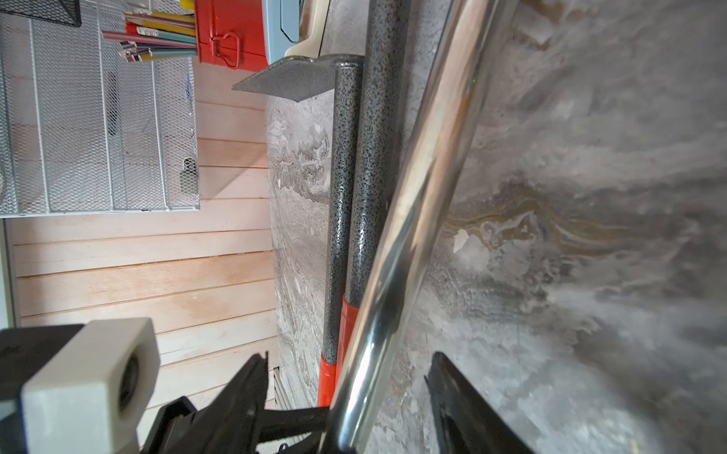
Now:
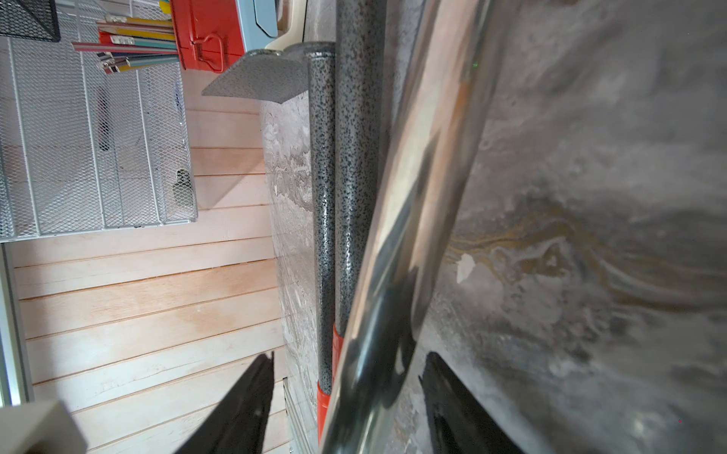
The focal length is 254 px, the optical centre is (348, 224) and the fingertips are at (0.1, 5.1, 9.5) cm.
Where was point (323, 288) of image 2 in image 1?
[334, 265]
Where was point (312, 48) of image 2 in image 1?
[343, 59]
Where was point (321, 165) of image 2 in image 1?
[341, 157]
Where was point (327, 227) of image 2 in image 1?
[342, 211]
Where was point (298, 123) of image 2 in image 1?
[310, 120]
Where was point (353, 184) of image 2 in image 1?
[372, 172]
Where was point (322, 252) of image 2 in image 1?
[336, 232]
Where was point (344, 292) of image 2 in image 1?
[356, 265]
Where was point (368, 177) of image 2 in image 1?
[384, 168]
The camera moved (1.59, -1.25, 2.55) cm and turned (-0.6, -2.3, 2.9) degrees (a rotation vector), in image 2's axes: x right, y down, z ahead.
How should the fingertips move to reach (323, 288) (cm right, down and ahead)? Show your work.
Same point in image 1: (334, 265)
Lens distortion: small
Without the rotation = (334, 265) rotated by (0.6, 2.3, -2.9) degrees = (346, 263)
Disparity in y = 263 - 288 = -25 px
Pixels from centre = 263 - 224 = 39 px
Depth = (focal length · move down - pixels from centre · move ahead) / disparity = (254 · (-1.25) - 39 · 2.55) / (-25) = (-317.5 - 99.45) / (-25) = -416.95 / (-25) = 16.7 cm
Right of the camera ≈ -1.7 cm
Down from the camera ≈ 4.0 cm
Offset = (right, down, depth) - fingertips = (-1.7, 4.0, 16.7) - (0.1, 5.1, 9.5) = (-1.8, -1.1, 7.2) cm
Would the fingertips close on that exact spot? no
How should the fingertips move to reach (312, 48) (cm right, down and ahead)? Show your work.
Same point in image 1: (343, 59)
Lens distortion: small
Without the rotation = (343, 59) rotated by (0.6, 2.3, -2.9) degrees = (345, 56)
Disparity in x = 345 - 312 = 33 px
Pixels from centre = 345 - 348 = -3 px
Depth = (focal length · move right - pixels from centre · move ahead) / disparity = (254 · 1.59 - (-3) · 2.55) / 33 = (403.86 - (-7.65)) / 33 = 411.51 / 33 = 12.5 cm
Right of the camera ≈ -1.8 cm
Down from the camera ≈ -8.1 cm
Offset = (right, down, depth) - fingertips = (-1.8, -8.1, 12.5) - (0.1, 5.1, 9.5) = (-1.9, -13.2, 3.0) cm
Would the fingertips close on that exact spot? no
